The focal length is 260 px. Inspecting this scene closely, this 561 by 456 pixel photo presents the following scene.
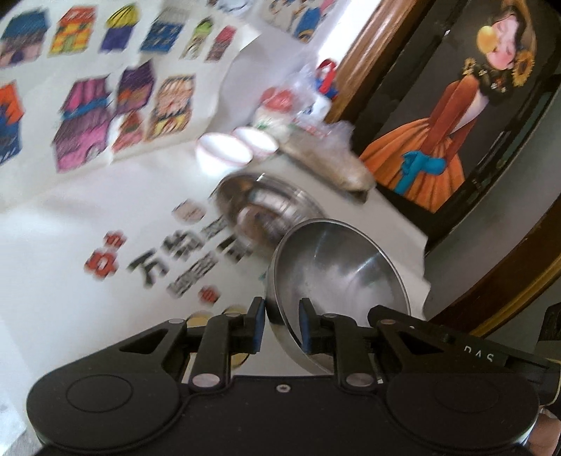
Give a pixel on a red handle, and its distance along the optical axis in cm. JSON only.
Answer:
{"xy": [324, 88], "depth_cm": 53.7}

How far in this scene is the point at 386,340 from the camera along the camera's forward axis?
8.0 cm

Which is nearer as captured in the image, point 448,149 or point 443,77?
point 443,77

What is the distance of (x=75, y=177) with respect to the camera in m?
0.236

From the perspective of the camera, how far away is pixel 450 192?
3.698ft

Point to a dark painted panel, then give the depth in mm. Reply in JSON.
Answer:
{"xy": [456, 123], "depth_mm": 841}

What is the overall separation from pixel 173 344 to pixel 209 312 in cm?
15.6

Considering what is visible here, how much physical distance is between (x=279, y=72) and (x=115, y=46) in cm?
41.3

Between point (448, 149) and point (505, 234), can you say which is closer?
point (448, 149)

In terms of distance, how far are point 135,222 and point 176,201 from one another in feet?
0.213

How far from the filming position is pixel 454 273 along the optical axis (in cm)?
131.3

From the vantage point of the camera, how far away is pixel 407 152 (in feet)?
3.097

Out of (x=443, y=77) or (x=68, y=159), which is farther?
(x=443, y=77)

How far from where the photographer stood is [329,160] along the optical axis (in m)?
0.521

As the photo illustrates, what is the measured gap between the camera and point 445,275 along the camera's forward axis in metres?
1.387

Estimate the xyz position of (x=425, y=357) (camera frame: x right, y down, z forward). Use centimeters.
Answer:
(4.3, 3.5, 6.5)

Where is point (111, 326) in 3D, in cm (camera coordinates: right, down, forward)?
(-13.7, 6.7, 17.0)

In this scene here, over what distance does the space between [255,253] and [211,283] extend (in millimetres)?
74

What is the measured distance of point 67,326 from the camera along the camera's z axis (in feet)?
0.480
